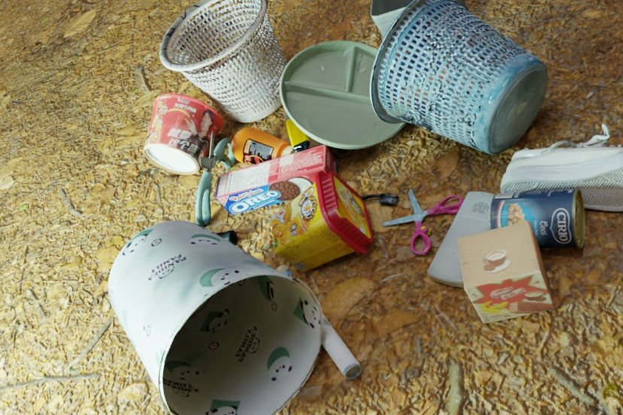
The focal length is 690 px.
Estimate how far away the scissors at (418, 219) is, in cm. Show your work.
Opposite edges: (460, 196), (413, 253)
Physical span across the view ≈ 10.9 cm
Span in the image = √((460 − 413)² + (253 − 196)²) = 74 px
Depth = focal length × physical span ÷ span in the image = 690 × 10.9 ÷ 74 = 101.6 cm
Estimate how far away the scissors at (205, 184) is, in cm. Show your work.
Opposite edges: (229, 138), (195, 217)
Physical span across the view ≈ 15.2 cm
Span in the image = √((229 − 195)² + (217 − 138)²) = 86 px
Depth = focal length × physical span ÷ span in the image = 690 × 15.2 ÷ 86 = 122.0 cm
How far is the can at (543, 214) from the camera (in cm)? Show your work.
Opposite edges: (490, 218), (585, 218)
Physical span across the view ≈ 12.4 cm
Span in the image = 585 − 490 = 95 px
Depth = focal length × physical span ÷ span in the image = 690 × 12.4 ÷ 95 = 90.1 cm
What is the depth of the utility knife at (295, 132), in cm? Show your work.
Opposite edges: (290, 118), (301, 151)
Physical span across the view ≈ 6.2 cm
Span in the image = √((301 − 290)² + (151 − 118)²) = 35 px
Depth = focal length × physical span ÷ span in the image = 690 × 6.2 ÷ 35 = 122.2 cm
